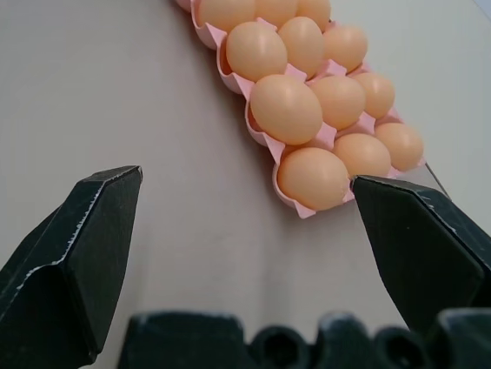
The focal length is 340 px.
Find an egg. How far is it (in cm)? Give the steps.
Pixel: (401, 140)
Edge pixels: (390, 123), (415, 166)
Size in pixels = √((415 - 390)² + (166 - 123)²) = 50 px
True size ≈ 3.6 cm
Distance = focal length · true size / size in pixels = 340 · 3.6 / 50 = 24.5 cm
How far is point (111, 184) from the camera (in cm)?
7.8
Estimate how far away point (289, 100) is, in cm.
20.0
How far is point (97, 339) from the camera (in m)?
0.067
